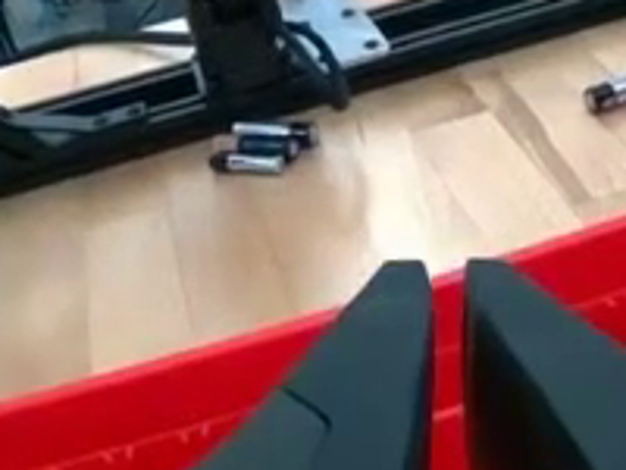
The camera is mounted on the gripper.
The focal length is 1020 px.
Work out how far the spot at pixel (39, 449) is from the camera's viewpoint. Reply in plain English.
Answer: About 314 mm.
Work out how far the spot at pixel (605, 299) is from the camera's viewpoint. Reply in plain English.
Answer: About 323 mm.
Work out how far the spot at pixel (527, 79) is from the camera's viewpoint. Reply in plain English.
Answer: About 602 mm.
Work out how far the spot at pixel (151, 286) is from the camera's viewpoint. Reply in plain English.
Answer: About 513 mm.
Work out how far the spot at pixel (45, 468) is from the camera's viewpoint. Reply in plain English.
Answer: About 317 mm.
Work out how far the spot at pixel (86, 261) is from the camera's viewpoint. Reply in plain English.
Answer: About 543 mm.
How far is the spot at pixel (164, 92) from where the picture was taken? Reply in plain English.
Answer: 650 mm, roughly.
